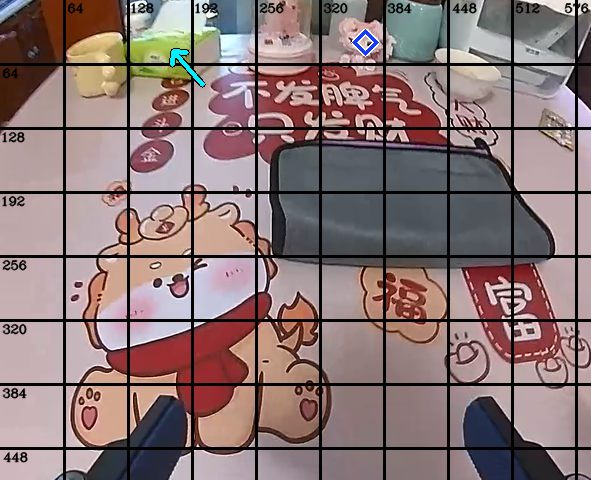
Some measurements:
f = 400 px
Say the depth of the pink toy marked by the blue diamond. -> Along the camera's viewing axis, the pink toy marked by the blue diamond is 600mm out.
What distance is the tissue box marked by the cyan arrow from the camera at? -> The camera depth at the tissue box marked by the cyan arrow is 544mm.
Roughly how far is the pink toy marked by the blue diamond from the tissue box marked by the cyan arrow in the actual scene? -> The distance separating the pink toy marked by the blue diamond and the tissue box marked by the cyan arrow is roughly 309mm.
